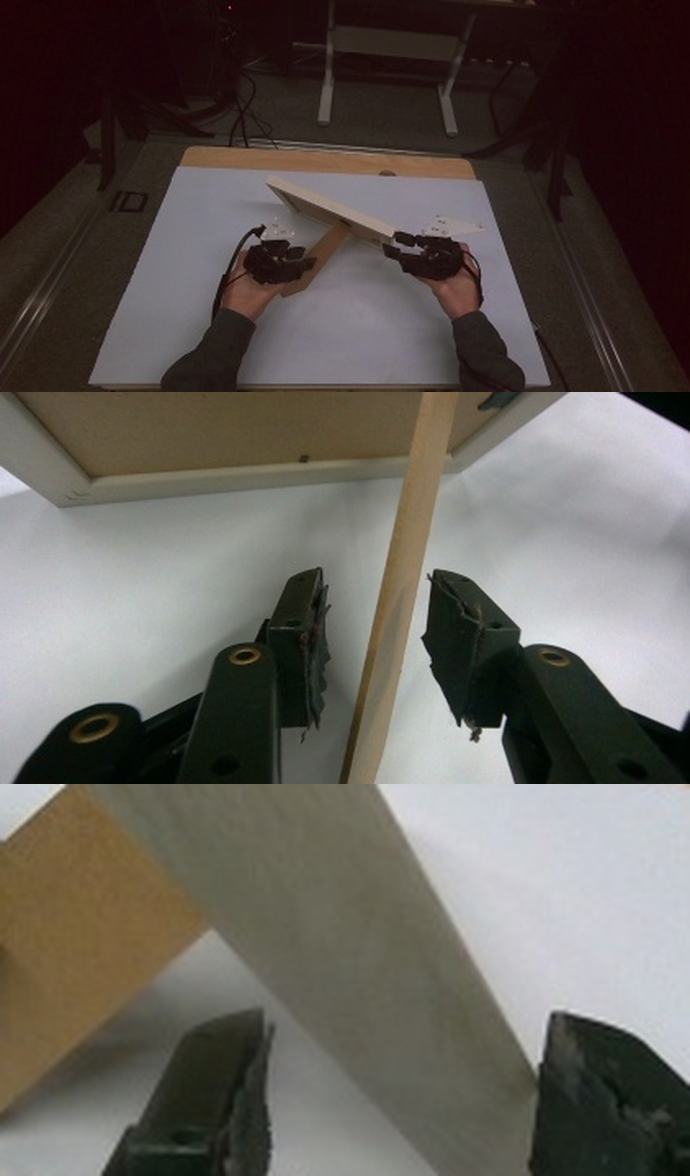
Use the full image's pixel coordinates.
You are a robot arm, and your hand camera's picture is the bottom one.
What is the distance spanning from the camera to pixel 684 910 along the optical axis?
31.9 centimetres

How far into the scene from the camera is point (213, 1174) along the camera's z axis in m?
0.071

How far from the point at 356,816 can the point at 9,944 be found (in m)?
0.167

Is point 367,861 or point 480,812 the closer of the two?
point 367,861

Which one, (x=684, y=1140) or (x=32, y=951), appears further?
(x=32, y=951)

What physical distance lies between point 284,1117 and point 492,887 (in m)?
0.137

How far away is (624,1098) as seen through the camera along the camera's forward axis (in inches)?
3.12

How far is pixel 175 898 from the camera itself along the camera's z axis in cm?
19.2

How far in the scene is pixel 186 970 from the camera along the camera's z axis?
0.311m

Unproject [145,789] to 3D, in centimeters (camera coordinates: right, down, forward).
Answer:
(-1.5, -1.4, 6.2)

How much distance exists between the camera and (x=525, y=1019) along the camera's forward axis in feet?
0.927

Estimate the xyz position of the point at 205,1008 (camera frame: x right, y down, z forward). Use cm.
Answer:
(-5.1, 1.0, 29.6)

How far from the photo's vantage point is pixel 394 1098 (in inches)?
3.37

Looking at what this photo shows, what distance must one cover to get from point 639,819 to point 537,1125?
0.299 m

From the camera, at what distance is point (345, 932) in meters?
0.080

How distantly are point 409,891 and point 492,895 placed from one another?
259 millimetres

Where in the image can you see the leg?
[13,970]

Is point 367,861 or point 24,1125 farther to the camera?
point 24,1125
